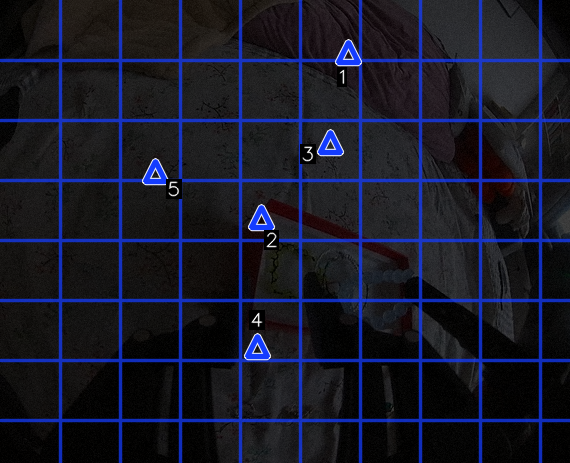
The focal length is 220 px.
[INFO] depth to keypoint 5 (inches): 7.5
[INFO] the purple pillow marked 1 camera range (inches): 15.5
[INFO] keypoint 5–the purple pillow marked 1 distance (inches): 20.2
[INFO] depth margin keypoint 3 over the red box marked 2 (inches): 4.8
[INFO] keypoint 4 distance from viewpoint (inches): 6.5
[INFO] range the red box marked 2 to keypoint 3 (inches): 7.5
